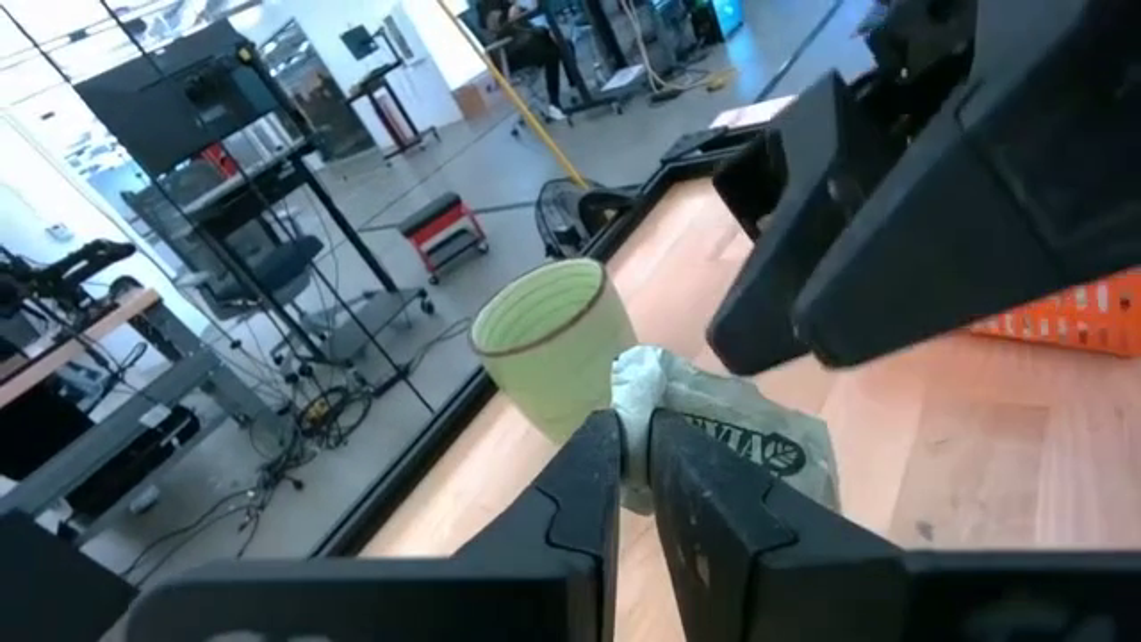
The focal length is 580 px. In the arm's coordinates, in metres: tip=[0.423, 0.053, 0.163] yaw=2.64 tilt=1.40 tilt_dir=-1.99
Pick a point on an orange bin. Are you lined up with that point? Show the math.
Orange bin: at (1088, 318)
Spot straight below the gripper: below the picture
Offset right in the picture: about 0.175 m
Offset up in the picture: about 0.134 m
Picture right, in the arm's axes = (cos(yaw), sin(yaw)) = (cos(2.64), sin(2.64)) = (-0.877, 0.481)
Picture up, in the arm's axes = (-sin(yaw), cos(yaw)) = (-0.481, -0.877)
Move = offset right * picture right + offset up * picture up = 0.175 * (-0.877, 0.481) + 0.134 * (-0.481, -0.877) = (-0.218, -0.033) m
Goal = tip + move = (0.423, 0.053) + (-0.218, -0.033) = (0.205, 0.020) m
Length of the move = sqrt((-0.218)^2 + (-0.033)^2) = 0.220 m
Lined up (within 0.02 m)? 0.220 >= 0.02, so no
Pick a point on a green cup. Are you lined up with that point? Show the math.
Green cup: at (532, 346)
Spot straight below the gripper: below the picture
Offset right in the picture: about -0.064 m
Offset up in the picture: about 0.161 m
Picture right, in the arm's axes = (cos(yaw), sin(yaw)) = (cos(2.64), sin(2.64)) = (-0.877, 0.481)
Picture up, in the arm's axes = (-sin(yaw), cos(yaw)) = (-0.481, -0.877)
Move = offset right * picture right + offset up * picture up = -0.064 * (-0.877, 0.481) + 0.161 * (-0.481, -0.877) = (-0.021, -0.172) m
Goal = tip + move = (0.423, 0.053) + (-0.021, -0.172) = (0.402, -0.119) m
Length of the move = sqrt((-0.021)^2 + (-0.172)^2) = 0.173 m
Lined up (within 0.02 m)? 0.173 >= 0.02, so no
